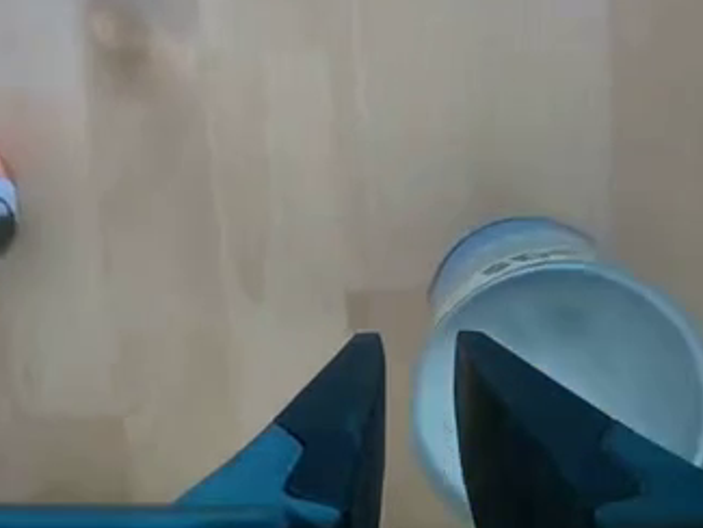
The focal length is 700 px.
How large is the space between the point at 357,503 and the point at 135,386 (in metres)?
0.229

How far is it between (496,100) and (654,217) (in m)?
0.067

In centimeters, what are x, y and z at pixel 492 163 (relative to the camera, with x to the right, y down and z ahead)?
(4.9, -3.5, 24.2)

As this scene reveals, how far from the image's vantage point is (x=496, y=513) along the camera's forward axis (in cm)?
8.2

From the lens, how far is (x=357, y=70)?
24.4 cm

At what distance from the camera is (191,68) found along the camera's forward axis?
252 millimetres

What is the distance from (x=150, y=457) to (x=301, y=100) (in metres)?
0.153

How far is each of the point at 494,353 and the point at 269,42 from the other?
182mm

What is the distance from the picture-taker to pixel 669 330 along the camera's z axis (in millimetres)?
149

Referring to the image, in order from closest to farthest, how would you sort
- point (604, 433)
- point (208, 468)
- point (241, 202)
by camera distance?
point (604, 433)
point (241, 202)
point (208, 468)

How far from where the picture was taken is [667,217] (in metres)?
0.237

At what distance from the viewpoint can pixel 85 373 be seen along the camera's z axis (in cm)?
28.0

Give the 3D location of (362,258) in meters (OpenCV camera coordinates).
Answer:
(0.004, -0.002, 0.255)

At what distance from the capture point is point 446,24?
0.776 ft

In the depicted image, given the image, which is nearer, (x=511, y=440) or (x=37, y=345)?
(x=511, y=440)

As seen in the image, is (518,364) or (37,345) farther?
(37,345)

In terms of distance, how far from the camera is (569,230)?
0.239 metres

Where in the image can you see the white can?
(576, 371)
